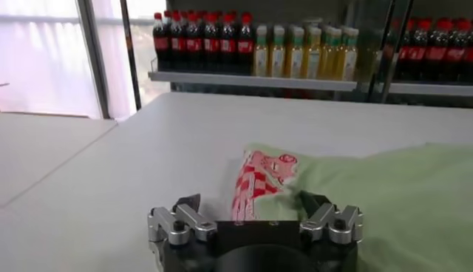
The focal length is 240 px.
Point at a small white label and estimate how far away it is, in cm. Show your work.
Position in the image: (350, 55)
Edges: (347, 80), (351, 51)
Size in the image = sqrt((351 - 347)**2 + (80 - 51)**2) = 29 px
True size ~ 11.4 cm
Depth = focal length * true size / size in the image = 240 * 11.4 / 29 = 94.3 cm
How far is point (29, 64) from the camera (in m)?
1.837
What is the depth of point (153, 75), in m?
1.080
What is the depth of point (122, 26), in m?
1.648
